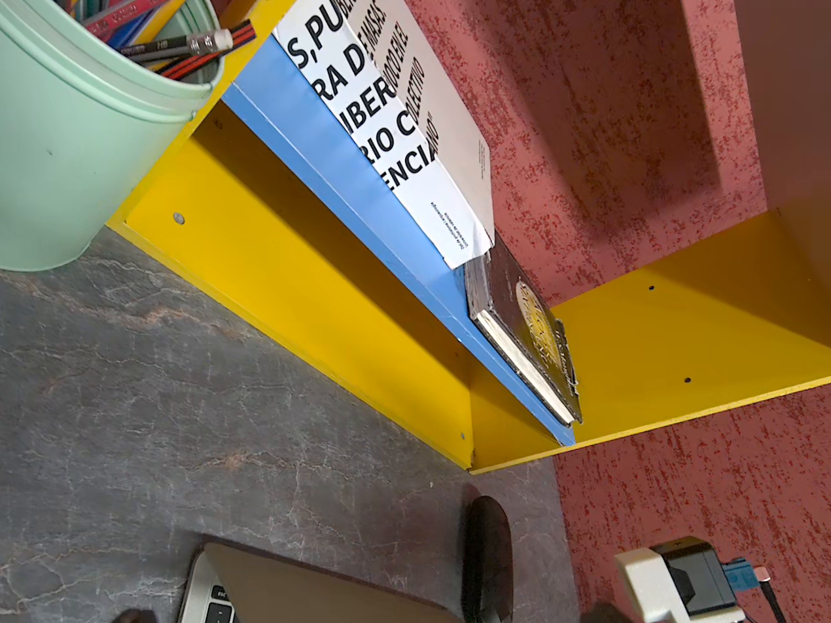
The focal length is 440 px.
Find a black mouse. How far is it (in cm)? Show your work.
Location: (487, 533)
Opposite edges: (463, 570), (512, 570)
Span in pixels = 512 − 463 = 49 px
True span ≈ 6.1 cm
Depth = focal length × true span ÷ span in pixels = 440 × 6.1 ÷ 49 = 54.8 cm
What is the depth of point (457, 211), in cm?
34.9
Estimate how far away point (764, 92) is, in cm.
37.1
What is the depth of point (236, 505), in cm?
32.0
